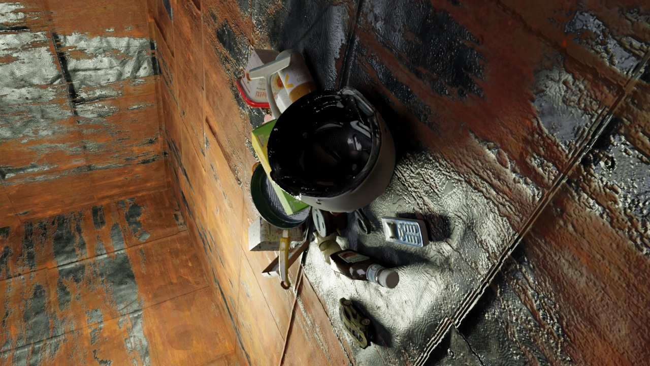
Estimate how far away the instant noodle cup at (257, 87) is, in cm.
121.8
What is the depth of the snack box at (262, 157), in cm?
109.7
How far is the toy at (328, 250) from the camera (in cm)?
113.8
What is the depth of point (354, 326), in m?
1.14
